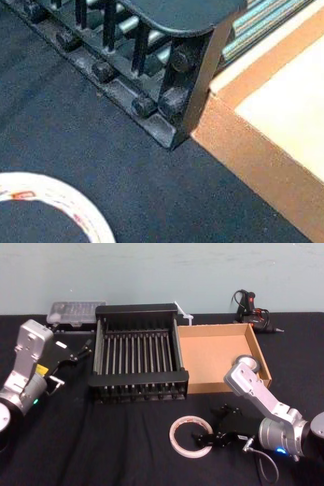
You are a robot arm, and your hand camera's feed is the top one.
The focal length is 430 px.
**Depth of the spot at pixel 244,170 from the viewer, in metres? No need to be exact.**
The spot at pixel 244,170 sits about 0.21 metres away.

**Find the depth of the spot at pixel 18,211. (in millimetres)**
Depth: 186 millimetres.

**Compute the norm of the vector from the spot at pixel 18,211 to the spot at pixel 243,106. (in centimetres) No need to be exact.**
~13 centimetres

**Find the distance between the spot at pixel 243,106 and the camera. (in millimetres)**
Depth: 242 millimetres.

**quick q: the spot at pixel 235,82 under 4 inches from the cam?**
no

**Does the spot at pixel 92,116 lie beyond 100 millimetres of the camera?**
yes

